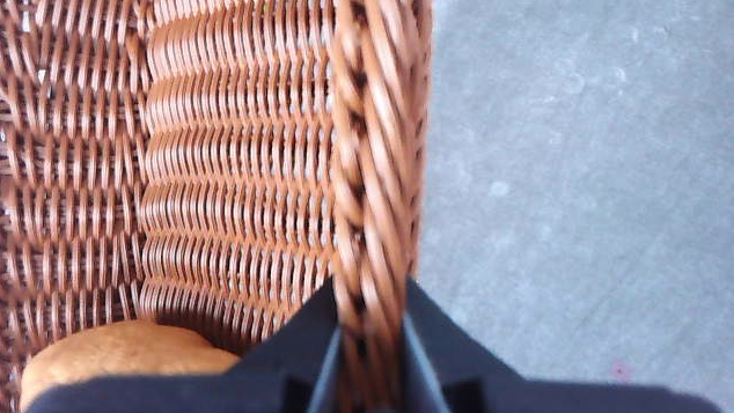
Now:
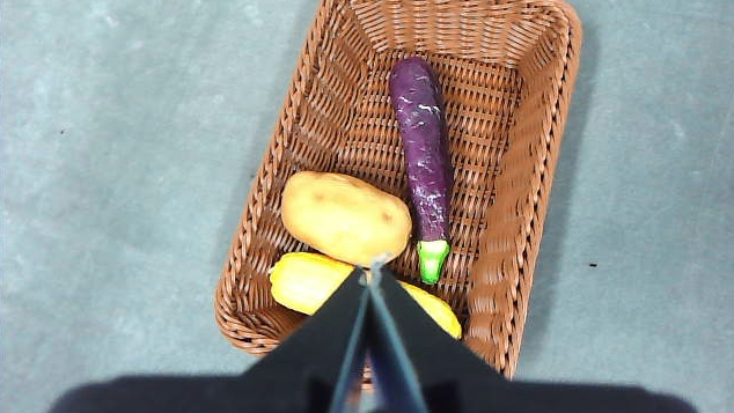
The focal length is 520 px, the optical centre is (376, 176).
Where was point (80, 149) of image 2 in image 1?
hidden
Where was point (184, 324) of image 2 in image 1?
hidden
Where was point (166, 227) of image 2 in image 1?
hidden
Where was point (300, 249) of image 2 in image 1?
hidden
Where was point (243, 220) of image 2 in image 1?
hidden
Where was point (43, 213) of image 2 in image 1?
hidden
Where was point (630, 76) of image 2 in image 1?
out of view
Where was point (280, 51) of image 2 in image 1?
hidden
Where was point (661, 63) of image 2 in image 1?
out of view
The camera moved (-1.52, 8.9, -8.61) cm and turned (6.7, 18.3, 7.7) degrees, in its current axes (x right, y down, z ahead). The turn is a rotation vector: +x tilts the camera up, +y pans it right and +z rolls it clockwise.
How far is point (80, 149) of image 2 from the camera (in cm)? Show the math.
Same point in image 1: hidden, so can't triangulate
Depth by eye ≈ 47.3 cm
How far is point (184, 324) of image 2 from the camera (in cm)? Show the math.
Same point in image 1: hidden, so can't triangulate
Depth by eye ≈ 40.9 cm
